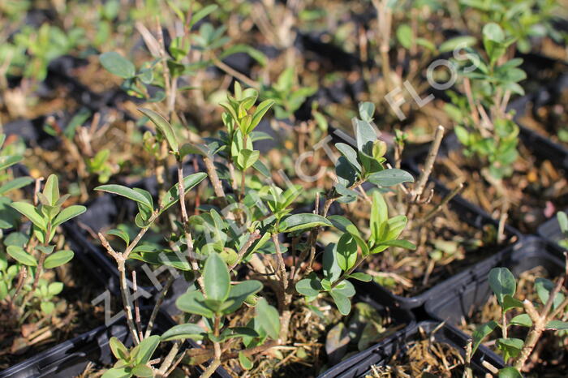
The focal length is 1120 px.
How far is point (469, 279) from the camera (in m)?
0.883
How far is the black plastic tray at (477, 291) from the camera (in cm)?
83.6
